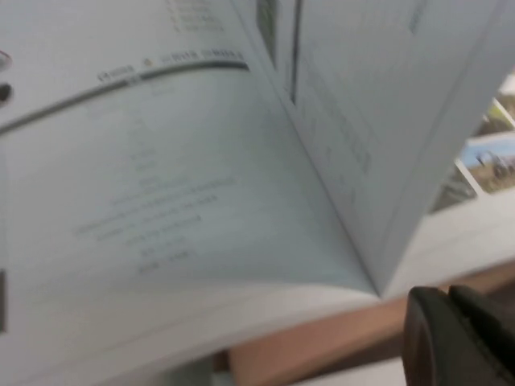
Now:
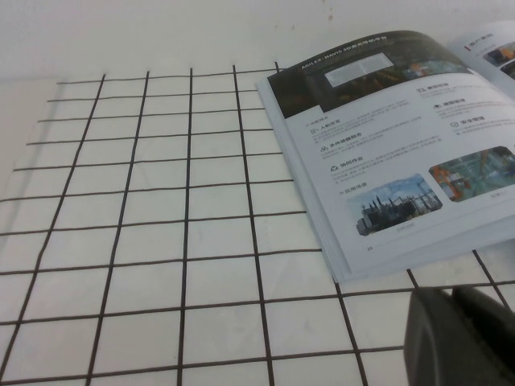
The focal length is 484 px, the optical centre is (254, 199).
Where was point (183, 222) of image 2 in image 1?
out of view
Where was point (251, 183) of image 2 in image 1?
out of view
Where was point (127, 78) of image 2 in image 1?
out of view
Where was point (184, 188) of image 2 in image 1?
out of view
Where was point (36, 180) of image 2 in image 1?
out of view
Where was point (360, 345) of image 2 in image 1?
out of view
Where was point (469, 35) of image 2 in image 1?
out of view
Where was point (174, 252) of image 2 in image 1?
out of view
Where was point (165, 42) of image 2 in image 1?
out of view
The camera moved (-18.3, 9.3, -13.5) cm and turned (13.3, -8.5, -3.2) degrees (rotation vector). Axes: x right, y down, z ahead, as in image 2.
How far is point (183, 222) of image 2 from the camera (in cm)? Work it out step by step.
Same point in image 1: out of view, so can't triangulate
Depth ≈ 36.8 cm
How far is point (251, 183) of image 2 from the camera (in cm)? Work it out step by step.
Same point in image 1: out of view, so can't triangulate
Depth ≈ 40.4 cm
